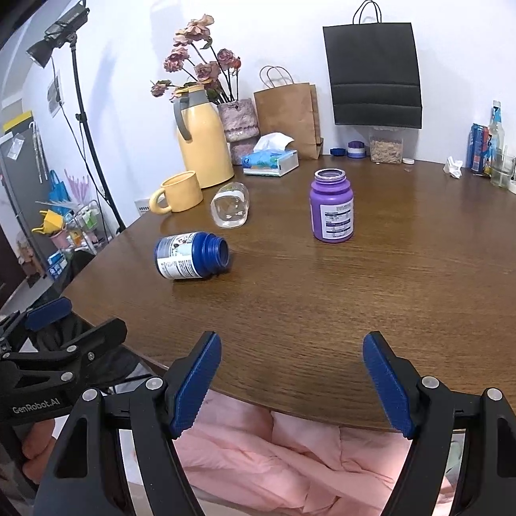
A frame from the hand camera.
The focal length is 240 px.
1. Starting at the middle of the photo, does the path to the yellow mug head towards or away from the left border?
Towards
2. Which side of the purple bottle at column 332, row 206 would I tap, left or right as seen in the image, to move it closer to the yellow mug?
Right
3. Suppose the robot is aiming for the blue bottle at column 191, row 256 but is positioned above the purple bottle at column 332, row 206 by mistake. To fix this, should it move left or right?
Left
